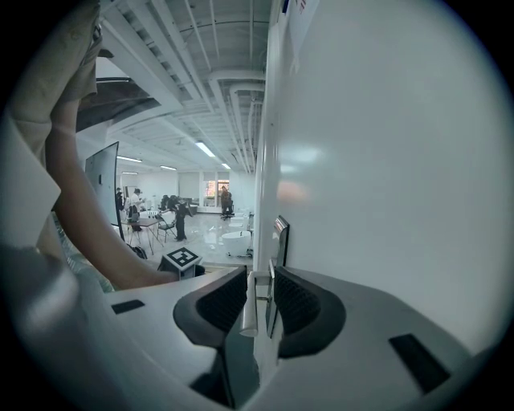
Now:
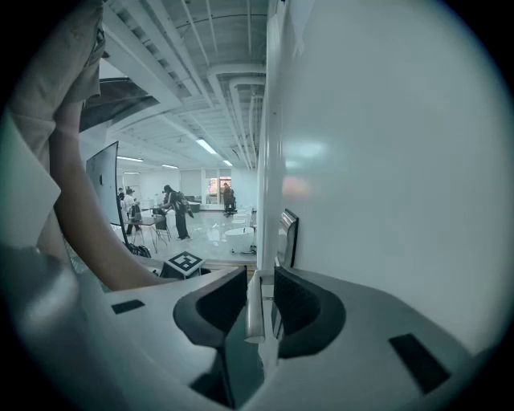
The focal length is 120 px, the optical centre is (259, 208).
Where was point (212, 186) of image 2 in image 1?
[210, 189]
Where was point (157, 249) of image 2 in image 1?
[154, 250]
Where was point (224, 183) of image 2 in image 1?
[222, 186]
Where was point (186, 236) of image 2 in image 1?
[183, 238]
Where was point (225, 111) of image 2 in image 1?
[225, 115]
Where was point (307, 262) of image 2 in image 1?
[295, 264]
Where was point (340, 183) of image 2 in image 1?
[320, 198]
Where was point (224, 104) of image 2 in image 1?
[224, 109]
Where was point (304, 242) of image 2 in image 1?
[294, 246]
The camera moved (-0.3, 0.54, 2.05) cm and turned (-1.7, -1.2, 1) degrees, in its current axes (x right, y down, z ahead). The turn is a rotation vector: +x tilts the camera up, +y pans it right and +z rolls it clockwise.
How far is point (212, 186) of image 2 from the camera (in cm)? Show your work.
Match in image 1: (210, 189)
Lens distortion: small
Without the rotation = (210, 189) rotated by (1.7, 1.2, -1) degrees = (212, 186)
Disparity in x = 212 - 212 = 0 px, too small to triangulate
Estimated depth ≈ 412.9 cm
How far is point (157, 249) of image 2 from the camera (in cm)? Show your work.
Match in image 1: (154, 250)
Lens distortion: too large to triangulate
Estimated depth ≈ 239.6 cm
